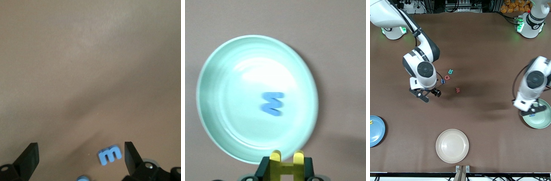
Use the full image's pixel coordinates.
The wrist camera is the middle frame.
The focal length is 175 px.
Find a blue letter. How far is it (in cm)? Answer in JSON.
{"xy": [272, 103], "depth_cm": 27.9}
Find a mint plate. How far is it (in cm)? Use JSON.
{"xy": [220, 136], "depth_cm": 30.1}
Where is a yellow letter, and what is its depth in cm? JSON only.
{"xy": [283, 169], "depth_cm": 14.6}
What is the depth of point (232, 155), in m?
0.29
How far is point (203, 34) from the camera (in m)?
0.30
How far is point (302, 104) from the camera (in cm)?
26.6
